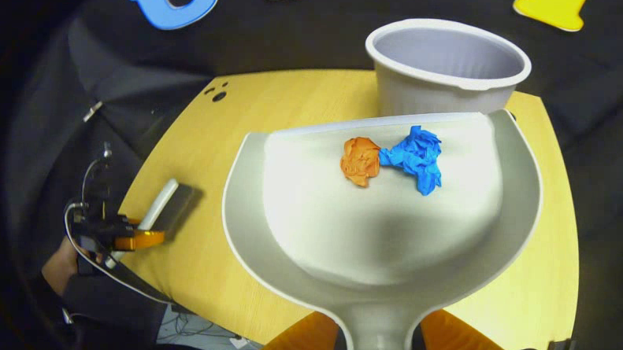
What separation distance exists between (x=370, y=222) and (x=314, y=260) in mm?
47

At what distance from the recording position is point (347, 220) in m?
0.161

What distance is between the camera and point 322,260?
153 mm

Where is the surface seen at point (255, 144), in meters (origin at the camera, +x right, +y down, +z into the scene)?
(-0.045, -0.027, 0.196)

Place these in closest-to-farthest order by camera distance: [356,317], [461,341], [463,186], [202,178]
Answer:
[461,341]
[356,317]
[463,186]
[202,178]

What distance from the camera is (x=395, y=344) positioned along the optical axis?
7.9 cm

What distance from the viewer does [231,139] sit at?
42.5cm

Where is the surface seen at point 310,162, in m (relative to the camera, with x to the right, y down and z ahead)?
(-0.001, -0.011, 0.188)

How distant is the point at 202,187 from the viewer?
379mm

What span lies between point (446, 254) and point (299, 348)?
0.104 m

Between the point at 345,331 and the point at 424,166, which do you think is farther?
the point at 424,166

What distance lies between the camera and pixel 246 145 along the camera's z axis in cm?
18.9

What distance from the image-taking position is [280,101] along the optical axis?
451 mm

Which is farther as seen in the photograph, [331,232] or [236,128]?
[236,128]

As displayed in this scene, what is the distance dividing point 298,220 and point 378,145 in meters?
0.081

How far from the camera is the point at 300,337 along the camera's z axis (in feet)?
0.300

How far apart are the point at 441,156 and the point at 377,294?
0.109 metres

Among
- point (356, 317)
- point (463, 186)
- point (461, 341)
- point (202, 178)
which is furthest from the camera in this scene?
point (202, 178)

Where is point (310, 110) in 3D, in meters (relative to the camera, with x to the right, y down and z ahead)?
(-0.005, -0.124, 0.418)

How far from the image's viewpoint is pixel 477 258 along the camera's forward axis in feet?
0.366

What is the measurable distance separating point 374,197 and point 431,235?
0.153ft

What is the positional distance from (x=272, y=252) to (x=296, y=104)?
1.123 ft
